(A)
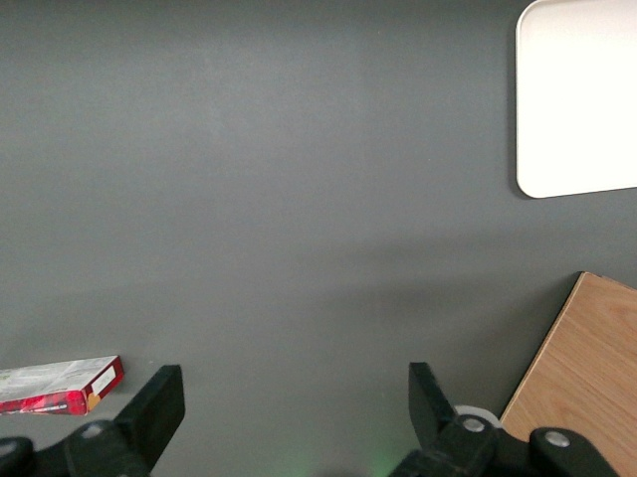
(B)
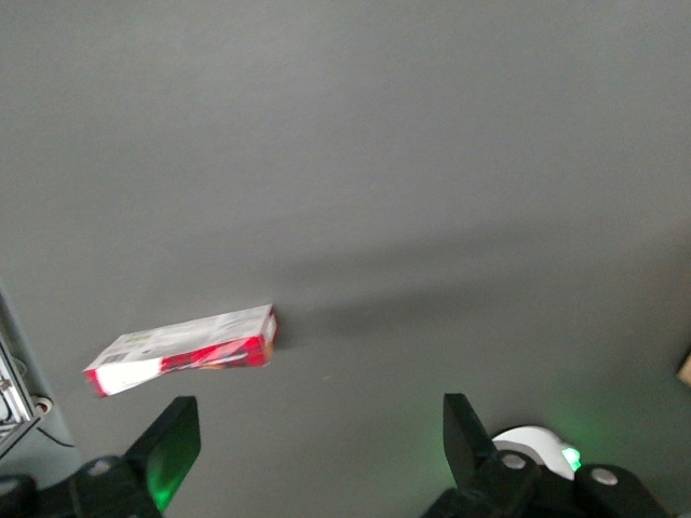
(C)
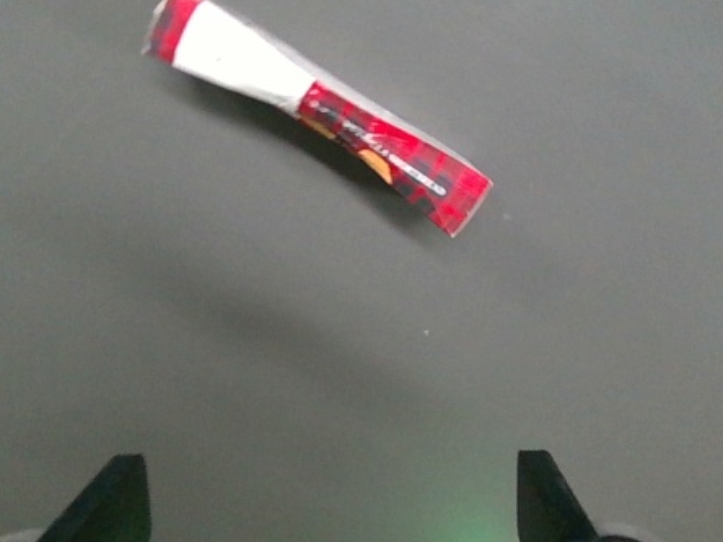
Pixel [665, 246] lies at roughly 0.485m from the camera.
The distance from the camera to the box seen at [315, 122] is 0.364m.
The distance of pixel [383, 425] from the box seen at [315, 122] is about 0.286m.
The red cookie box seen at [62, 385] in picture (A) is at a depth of 0.562m.
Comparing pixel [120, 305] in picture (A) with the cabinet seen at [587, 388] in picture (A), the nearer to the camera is the cabinet seen at [587, 388] in picture (A).
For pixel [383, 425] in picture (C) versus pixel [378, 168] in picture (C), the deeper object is pixel [383, 425] in picture (C).
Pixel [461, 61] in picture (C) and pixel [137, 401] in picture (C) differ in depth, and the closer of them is pixel [461, 61] in picture (C).
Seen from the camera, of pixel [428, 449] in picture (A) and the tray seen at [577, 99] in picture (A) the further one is the tray seen at [577, 99] in picture (A).
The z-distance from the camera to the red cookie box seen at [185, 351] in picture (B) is 0.491m.
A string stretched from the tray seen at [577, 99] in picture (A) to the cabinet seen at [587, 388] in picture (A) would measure 0.401m.
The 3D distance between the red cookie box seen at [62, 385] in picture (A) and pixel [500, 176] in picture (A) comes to 0.711m.
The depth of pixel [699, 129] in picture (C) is 0.455m.
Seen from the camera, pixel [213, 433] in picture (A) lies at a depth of 0.668m.
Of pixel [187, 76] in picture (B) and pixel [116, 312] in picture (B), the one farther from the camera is pixel [116, 312] in picture (B).
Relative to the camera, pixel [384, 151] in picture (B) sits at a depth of 0.528m.
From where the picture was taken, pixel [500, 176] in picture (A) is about 0.564m away.
